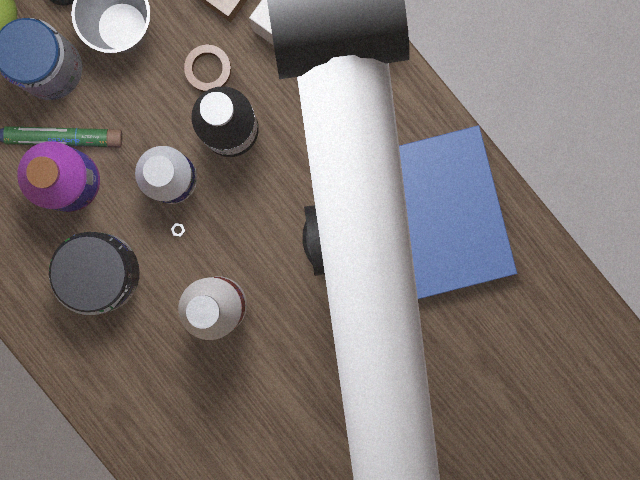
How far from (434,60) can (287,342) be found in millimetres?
1058

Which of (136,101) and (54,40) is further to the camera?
(136,101)

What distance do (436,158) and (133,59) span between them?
335 mm

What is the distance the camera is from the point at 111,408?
5.619 ft

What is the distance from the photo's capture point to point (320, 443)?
1.71 meters

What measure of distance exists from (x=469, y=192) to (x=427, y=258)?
0.08 m

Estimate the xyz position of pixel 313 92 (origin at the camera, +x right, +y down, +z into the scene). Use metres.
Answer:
(-0.004, -0.080, 0.883)

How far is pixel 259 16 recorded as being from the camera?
5.334 ft

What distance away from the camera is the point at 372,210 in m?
0.90

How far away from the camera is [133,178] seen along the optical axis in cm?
171.6

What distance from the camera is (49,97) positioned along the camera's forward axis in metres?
1.69

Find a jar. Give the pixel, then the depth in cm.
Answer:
(93, 273), 162.0 cm

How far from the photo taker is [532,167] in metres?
2.67

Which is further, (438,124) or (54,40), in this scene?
(438,124)

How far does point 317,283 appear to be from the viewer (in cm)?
171.4

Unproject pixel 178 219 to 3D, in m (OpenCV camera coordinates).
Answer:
(-0.149, -0.022, 1.715)

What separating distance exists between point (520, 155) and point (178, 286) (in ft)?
3.54
